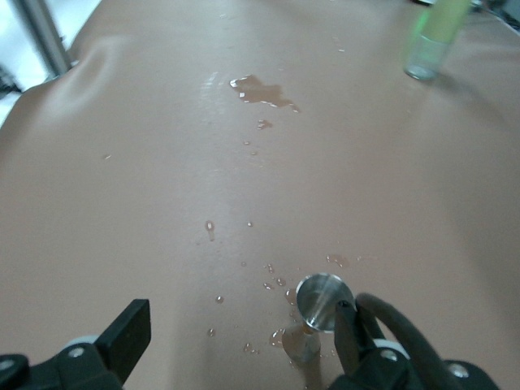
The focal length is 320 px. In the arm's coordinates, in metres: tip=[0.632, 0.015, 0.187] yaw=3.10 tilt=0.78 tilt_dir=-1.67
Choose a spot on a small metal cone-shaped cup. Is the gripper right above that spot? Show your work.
Small metal cone-shaped cup: at (318, 292)
Going straight down, the gripper lands at: (244, 383)
Gap right in the image ≈ 0.062 m
Gap up in the image ≈ 0.049 m
Image right, in the arm's axes = (cos(yaw), sin(yaw)) = (cos(3.10), sin(3.10)) = (-0.999, 0.042)
Image up, in the arm's axes = (-sin(yaw), cos(yaw)) = (-0.042, -0.999)
Move = gap right × image right + gap up × image up = 0.062 × (-0.999, 0.042) + 0.049 × (-0.042, -0.999) = (-0.064, -0.046) m
Target = tip + move = (0.632, 0.015) + (-0.064, -0.046) = (0.568, -0.031) m
Distance to move = √((-0.064)² + (-0.046)²) = 0.079 m
Lined up (within 0.02 m)? 0.079 ≥ 0.02, so no
